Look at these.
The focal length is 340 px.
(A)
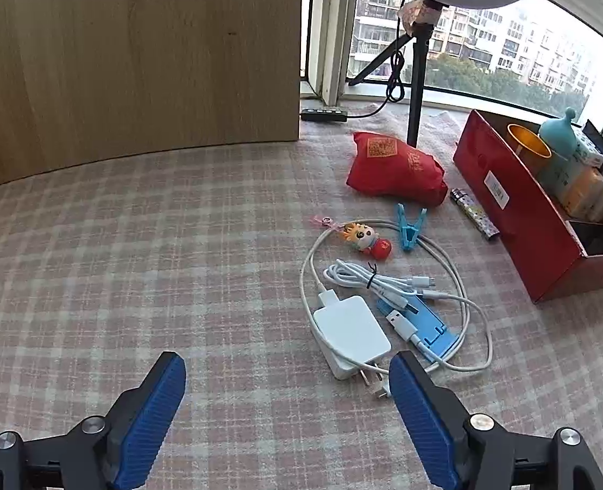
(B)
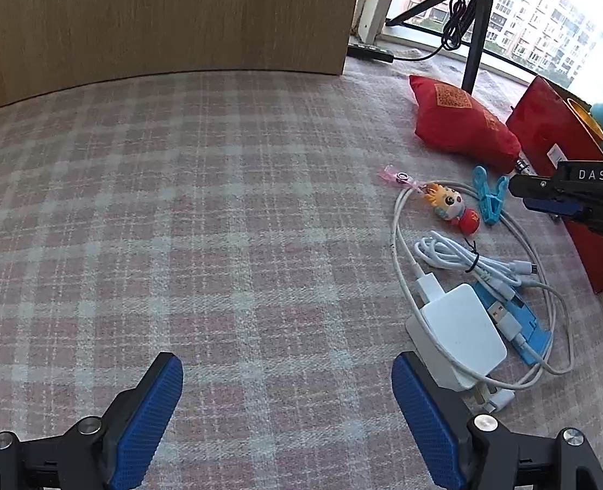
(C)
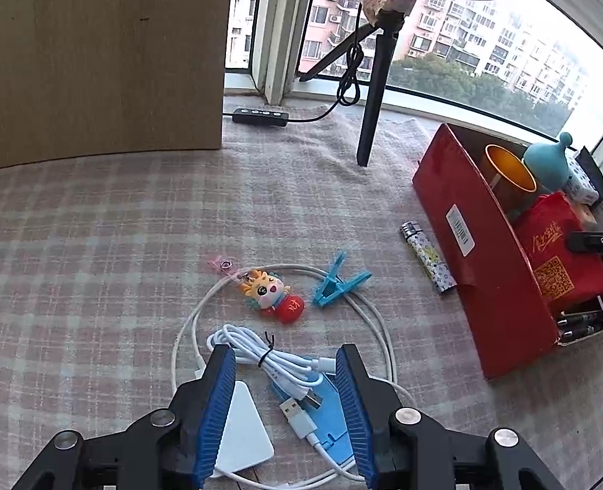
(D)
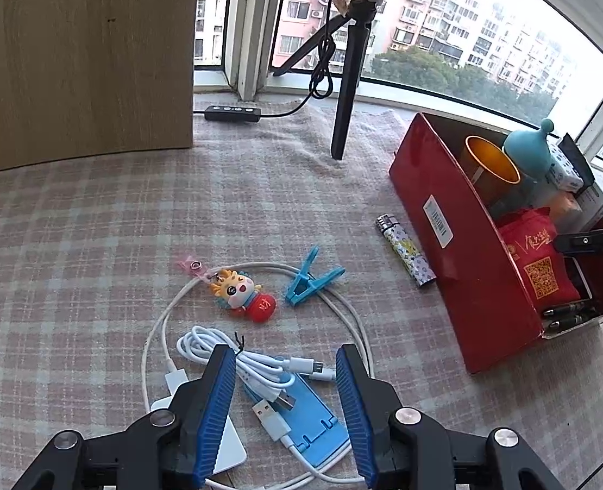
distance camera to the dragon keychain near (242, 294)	9 in
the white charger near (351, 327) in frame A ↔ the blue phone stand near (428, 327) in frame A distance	3 in
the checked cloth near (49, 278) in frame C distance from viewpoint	9 in
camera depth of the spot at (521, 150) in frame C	14 in
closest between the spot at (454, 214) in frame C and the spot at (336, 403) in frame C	The spot at (336, 403) in frame C
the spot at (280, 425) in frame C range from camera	8 in
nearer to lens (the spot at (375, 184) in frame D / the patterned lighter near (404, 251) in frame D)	The patterned lighter near (404, 251) in frame D
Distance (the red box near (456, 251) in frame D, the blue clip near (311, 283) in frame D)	5 in
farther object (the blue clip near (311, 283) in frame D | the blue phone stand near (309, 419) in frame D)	The blue clip
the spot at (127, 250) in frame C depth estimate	10 in
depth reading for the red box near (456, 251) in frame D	11 in
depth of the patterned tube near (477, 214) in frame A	14 in
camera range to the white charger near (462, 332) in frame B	7 in
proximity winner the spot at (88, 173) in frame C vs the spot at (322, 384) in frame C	The spot at (322, 384) in frame C
